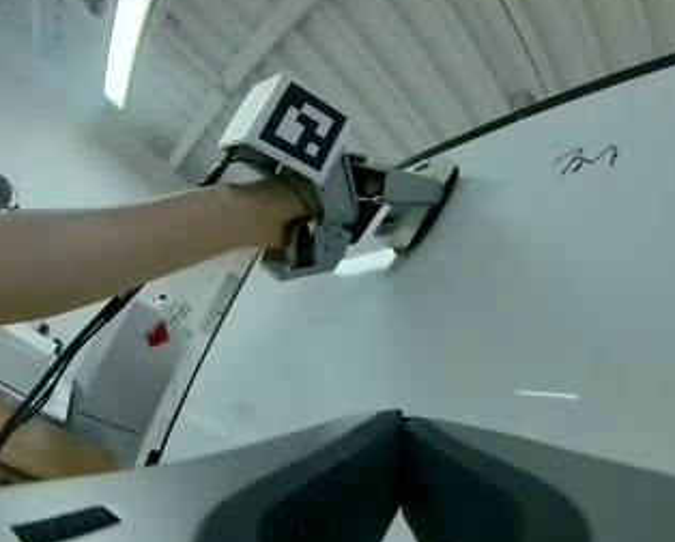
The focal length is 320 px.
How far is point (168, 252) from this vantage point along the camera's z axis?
232mm

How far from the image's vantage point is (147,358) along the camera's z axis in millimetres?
2086

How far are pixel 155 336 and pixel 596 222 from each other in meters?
2.456

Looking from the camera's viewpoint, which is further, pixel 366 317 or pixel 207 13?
pixel 207 13

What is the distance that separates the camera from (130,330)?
6.610 ft

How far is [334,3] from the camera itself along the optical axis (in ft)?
4.140

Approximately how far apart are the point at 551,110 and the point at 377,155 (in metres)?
1.852

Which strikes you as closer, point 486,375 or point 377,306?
point 486,375

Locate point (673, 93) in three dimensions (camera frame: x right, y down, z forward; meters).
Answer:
(0.275, -0.153, 0.160)

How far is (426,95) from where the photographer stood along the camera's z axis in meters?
1.502

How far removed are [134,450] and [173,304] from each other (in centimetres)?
104.4

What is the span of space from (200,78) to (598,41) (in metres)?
2.198

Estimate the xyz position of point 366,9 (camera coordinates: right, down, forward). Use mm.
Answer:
(79, -1186, 1238)

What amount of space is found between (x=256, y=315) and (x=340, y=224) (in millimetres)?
345

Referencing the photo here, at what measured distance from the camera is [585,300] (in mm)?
164

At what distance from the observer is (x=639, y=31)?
74.6cm

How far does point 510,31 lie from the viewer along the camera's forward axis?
104.3 cm

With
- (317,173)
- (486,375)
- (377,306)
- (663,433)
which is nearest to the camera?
(663,433)

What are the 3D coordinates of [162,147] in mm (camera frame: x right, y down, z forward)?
(-1562, -1047, 2685)

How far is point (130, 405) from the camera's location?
6.487 ft

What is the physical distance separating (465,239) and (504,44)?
139.5cm

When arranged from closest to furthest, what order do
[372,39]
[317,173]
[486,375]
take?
[486,375], [317,173], [372,39]

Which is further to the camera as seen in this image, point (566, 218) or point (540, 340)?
point (566, 218)
